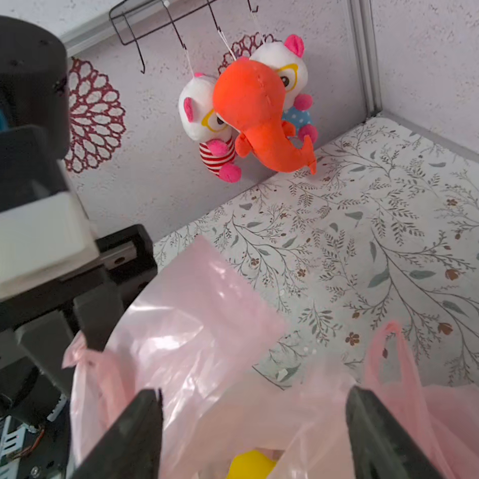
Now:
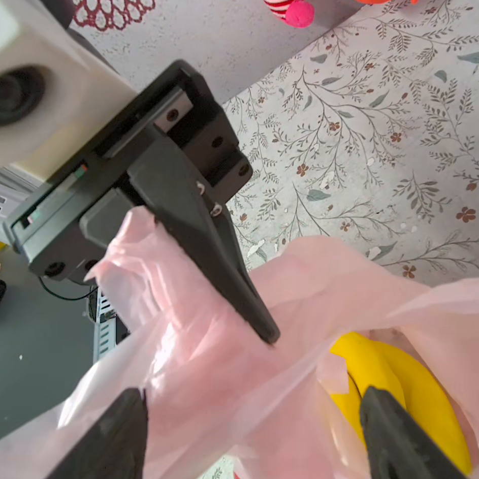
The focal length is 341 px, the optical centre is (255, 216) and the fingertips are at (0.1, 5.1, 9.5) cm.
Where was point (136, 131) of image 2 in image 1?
[90, 267]
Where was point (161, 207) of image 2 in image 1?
[92, 335]
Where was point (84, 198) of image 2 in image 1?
[24, 311]
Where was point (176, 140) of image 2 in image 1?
[114, 279]
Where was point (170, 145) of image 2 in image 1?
[112, 286]
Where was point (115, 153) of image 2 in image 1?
[66, 278]
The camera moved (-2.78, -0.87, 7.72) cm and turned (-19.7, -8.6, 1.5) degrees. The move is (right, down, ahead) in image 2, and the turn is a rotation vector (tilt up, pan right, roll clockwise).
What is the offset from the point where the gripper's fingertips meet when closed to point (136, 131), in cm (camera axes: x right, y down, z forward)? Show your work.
Same point in image 1: (90, 267)
Lens distortion: small, but non-square pixels can throw off triangulation
Depth ≈ 13.8 cm
Right of the camera ≈ -4.8 cm
Down from the camera ≈ -3.2 cm
Offset = (right, down, depth) − fingertips = (-4.8, -3.2, 13.8) − (0.1, 5.1, 9.5) = (-4.9, -8.3, 4.3) cm
Between the fingers? no
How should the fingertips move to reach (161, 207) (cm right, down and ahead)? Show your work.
Same point in image 1: (92, 335)
Lens distortion: small, but non-square pixels can throw off triangulation
Depth ≈ 12.7 cm
Right of the camera = (x − centre x) × depth ÷ focal length = (161 − 255) × 12.7 ÷ 341 = -3.5 cm
Down from the camera = (y − centre y) × depth ÷ focal length = (207 − 216) × 12.7 ÷ 341 = -0.3 cm
Offset = (right, down, depth) − fingertips = (-3.5, -0.3, 12.7) − (0.1, 5.1, 9.5) = (-3.6, -5.4, 3.2) cm
Between the fingers? no
